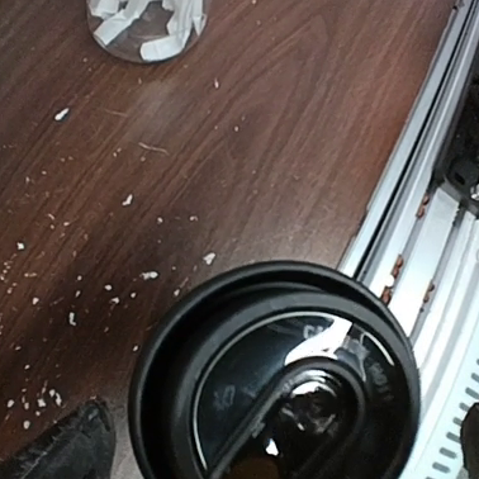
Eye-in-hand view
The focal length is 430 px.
Give the fingertip-relative position of the takeout coffee cup located at (279, 390), gripper frame. Answer in mm. Count right and down and forward as positive.
=> [-3, -1, +12]
